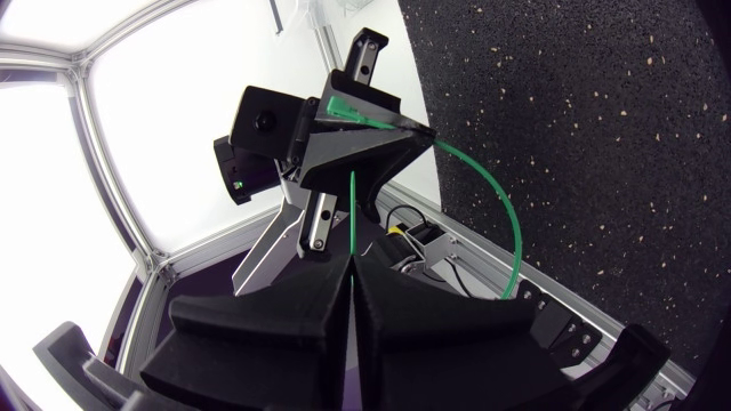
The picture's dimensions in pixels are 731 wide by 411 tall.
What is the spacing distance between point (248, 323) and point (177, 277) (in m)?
0.859

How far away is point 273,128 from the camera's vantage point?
0.640ft

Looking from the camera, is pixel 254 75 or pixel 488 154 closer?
pixel 488 154

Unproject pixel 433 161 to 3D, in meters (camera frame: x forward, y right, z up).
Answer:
(0.478, 0.150, 0.059)

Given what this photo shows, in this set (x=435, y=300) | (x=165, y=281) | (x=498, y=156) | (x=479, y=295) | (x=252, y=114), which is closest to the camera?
(x=435, y=300)

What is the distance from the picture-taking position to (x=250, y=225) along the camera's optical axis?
0.723 metres

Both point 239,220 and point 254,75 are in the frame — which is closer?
point 254,75

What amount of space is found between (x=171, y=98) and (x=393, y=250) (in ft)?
2.235

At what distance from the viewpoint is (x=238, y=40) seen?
0.572 m

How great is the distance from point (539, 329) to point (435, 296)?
1.086ft

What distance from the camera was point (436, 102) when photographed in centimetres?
37.5

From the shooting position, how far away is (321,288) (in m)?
0.065

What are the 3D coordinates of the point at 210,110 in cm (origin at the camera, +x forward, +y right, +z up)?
(60.8, -39.4, 22.6)

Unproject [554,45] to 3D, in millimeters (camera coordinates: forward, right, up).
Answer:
(160, 189, 140)

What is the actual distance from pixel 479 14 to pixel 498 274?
37.0cm

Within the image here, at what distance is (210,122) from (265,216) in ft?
1.039

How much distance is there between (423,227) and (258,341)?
474 millimetres

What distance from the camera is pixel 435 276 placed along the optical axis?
64.7 cm

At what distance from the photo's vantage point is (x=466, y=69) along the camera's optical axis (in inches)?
11.32

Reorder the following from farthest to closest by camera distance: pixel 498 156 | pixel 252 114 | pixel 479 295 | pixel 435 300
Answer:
pixel 479 295 → pixel 498 156 → pixel 252 114 → pixel 435 300

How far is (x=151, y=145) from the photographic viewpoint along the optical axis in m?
0.562

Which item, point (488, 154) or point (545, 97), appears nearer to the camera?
point (545, 97)

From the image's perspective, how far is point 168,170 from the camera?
605 mm
